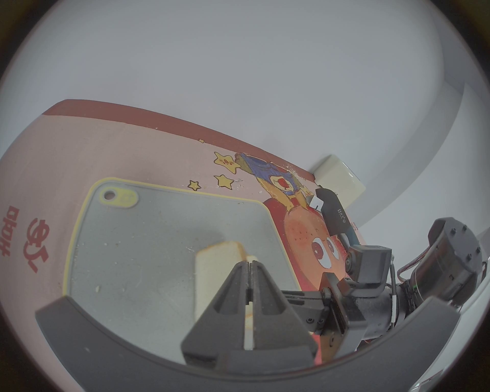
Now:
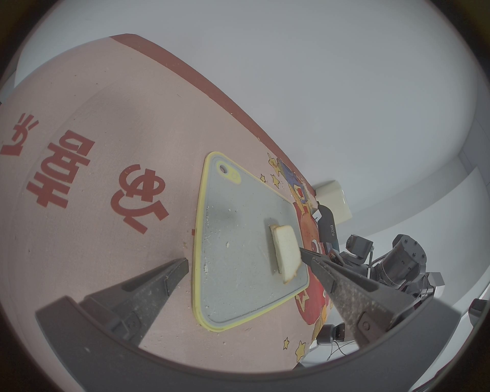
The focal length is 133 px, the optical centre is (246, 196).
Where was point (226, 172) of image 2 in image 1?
[112, 198]
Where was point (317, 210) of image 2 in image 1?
[314, 196]
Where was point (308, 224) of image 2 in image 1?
[303, 221]
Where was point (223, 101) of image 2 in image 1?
[147, 120]
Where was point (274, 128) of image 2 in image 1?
[225, 122]
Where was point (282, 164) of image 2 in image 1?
[246, 158]
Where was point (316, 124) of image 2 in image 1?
[272, 97]
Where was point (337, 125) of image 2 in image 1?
[297, 88]
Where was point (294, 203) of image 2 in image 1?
[267, 200]
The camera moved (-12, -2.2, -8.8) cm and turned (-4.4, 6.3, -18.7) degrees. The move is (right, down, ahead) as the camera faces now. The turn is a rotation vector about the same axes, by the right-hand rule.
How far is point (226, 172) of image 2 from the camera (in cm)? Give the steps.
In image 1: (112, 198)
Lens distortion: too large to triangulate
Depth ≈ 17.7 cm
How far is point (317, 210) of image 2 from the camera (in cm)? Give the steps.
In image 1: (314, 196)
Lens distortion: too large to triangulate
Depth ≈ 46.0 cm
